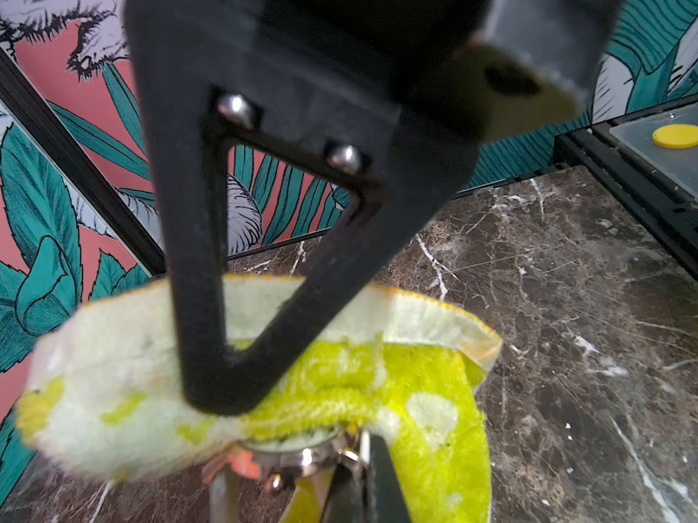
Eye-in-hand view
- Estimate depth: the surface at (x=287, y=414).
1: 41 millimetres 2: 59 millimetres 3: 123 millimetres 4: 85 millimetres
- 4
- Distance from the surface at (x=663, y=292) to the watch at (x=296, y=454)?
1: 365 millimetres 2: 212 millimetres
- 1
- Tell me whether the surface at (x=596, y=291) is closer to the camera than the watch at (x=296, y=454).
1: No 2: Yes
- 1
